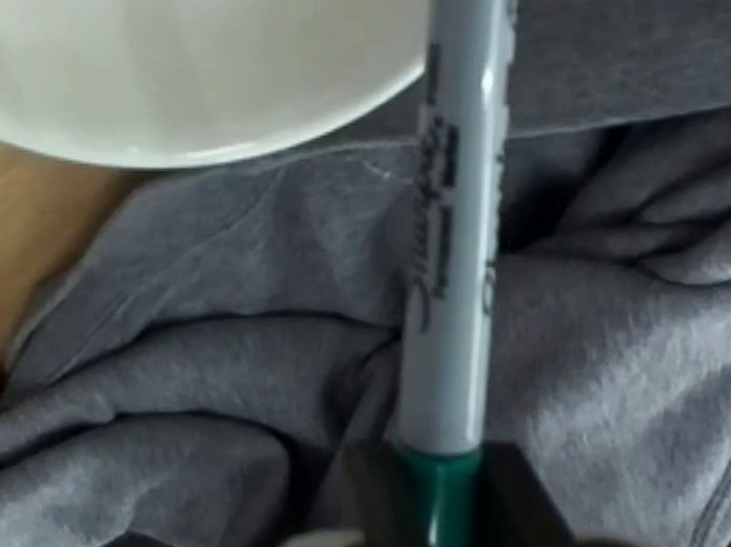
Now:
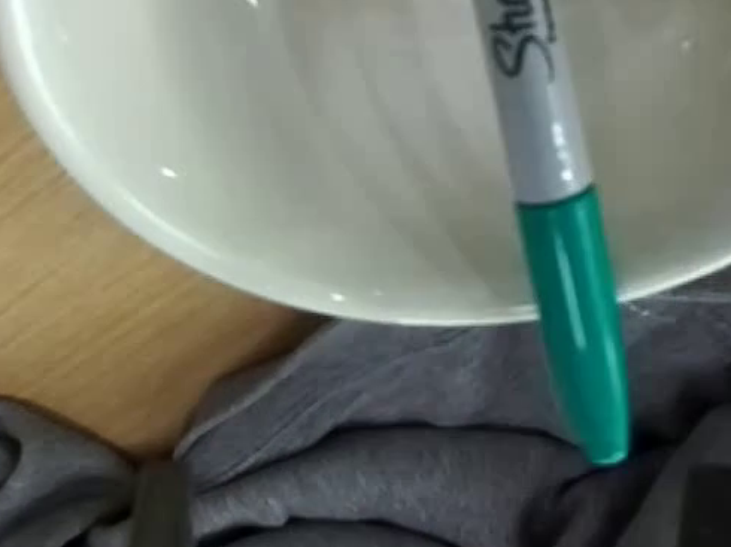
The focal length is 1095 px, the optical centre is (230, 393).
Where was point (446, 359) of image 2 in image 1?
[236, 245]
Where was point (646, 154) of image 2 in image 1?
[332, 4]
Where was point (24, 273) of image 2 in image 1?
out of view
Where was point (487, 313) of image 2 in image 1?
[218, 150]
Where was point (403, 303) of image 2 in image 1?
[147, 145]
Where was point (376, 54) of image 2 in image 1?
out of view
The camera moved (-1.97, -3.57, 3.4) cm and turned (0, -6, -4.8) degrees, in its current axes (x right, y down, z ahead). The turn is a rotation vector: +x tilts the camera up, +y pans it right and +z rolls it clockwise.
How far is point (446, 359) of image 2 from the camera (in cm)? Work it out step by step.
Match in image 1: (236, 245)
Lens distortion: small
Without the rotation = (236, 245) rotated by (0, 6, 4.8) degrees = (364, 250)
Shift in y = 250 − 359 = -109 px
Pixels from centre = 250 − 393 = -143 px
Depth = (focal length × move down − pixels from centre × move ahead) / shift = (1095 × (-3.57) − (-143) × 3.4) / (-109) = (-3909.15 − (-486.2)) / (-109) = -3422.95 / (-109) = 31.4 cm
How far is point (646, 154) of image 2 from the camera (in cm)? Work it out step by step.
Match in image 1: (332, 4)
Lens distortion: small
Without the rotation = (332, 4) rotated by (0, 6, 4.8) degrees = (482, 12)
Shift in x = 482 − 646 = -164 px
Pixels from centre = 482 − 230 = 252 px
Depth = (focal length × move right − pixels from centre × move ahead) / shift = (1095 × (-1.97) − 252 × 3.4) / (-164) = (-2157.15 − 856.8) / (-164) = -3013.95 / (-164) = 18.4 cm
